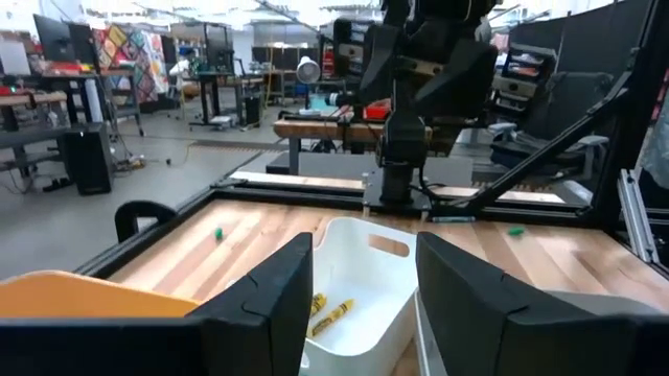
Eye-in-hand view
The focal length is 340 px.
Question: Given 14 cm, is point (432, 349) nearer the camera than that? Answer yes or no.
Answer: No.

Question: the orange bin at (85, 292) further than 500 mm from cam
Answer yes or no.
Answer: No.

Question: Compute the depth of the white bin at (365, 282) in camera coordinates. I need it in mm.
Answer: Its depth is about 416 mm.

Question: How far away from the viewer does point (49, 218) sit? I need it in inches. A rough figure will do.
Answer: Depth: 99 in.

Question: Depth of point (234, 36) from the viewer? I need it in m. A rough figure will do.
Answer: It's about 5.29 m away.

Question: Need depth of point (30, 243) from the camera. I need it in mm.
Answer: Roughly 2169 mm from the viewpoint.

